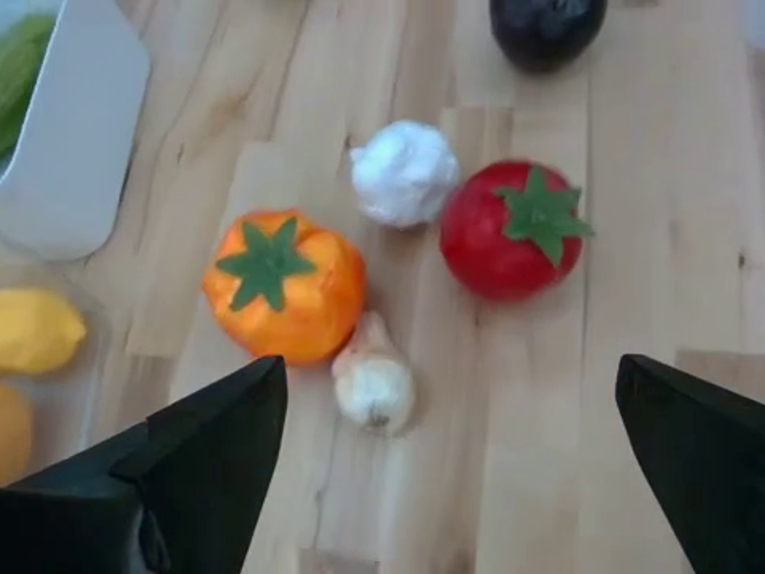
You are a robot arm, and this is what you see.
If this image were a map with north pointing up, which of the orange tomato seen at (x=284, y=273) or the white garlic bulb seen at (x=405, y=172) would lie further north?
the white garlic bulb
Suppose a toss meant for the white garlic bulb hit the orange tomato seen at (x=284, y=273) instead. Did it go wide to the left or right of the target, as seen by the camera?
left
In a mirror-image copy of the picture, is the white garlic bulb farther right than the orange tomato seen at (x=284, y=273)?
no
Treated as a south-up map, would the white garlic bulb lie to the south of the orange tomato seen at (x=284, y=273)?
yes
